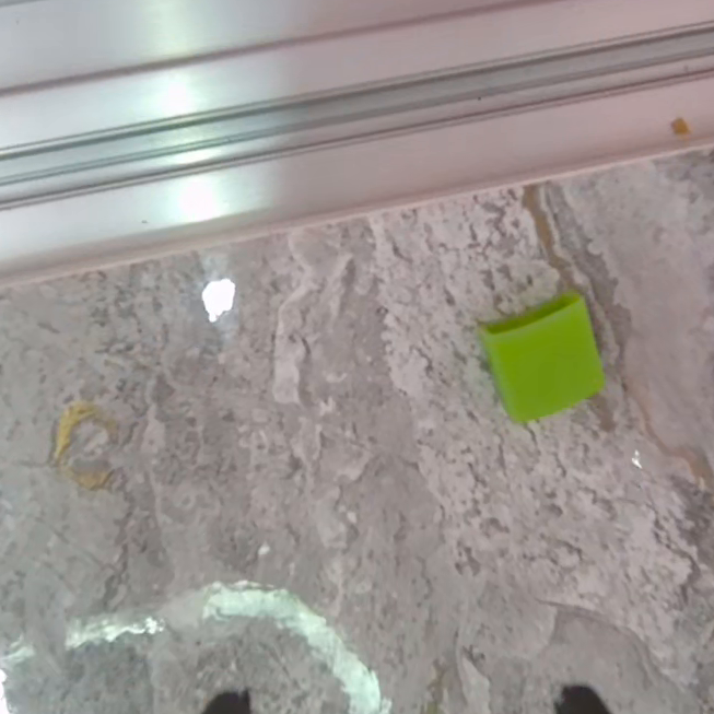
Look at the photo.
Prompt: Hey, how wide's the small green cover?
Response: 0.019 m

